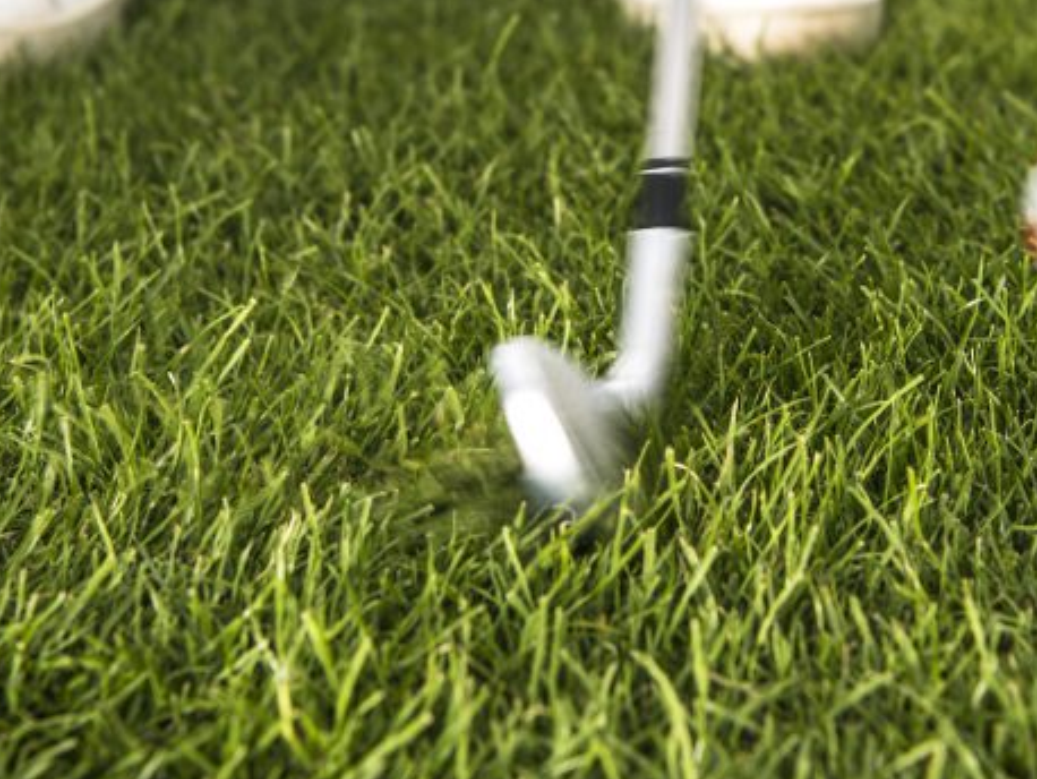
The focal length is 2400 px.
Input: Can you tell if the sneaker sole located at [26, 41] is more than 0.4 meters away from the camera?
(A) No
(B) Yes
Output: B
